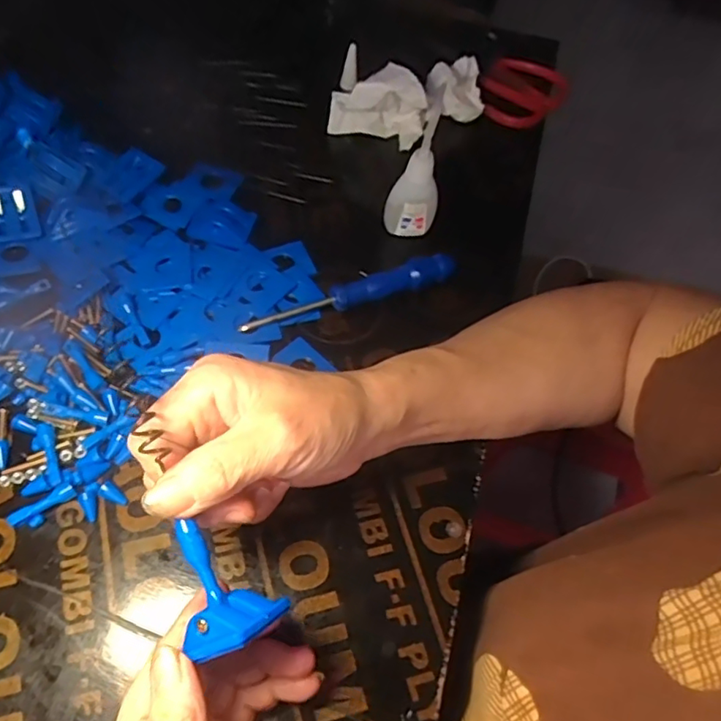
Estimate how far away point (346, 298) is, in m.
0.37
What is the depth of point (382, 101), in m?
0.42
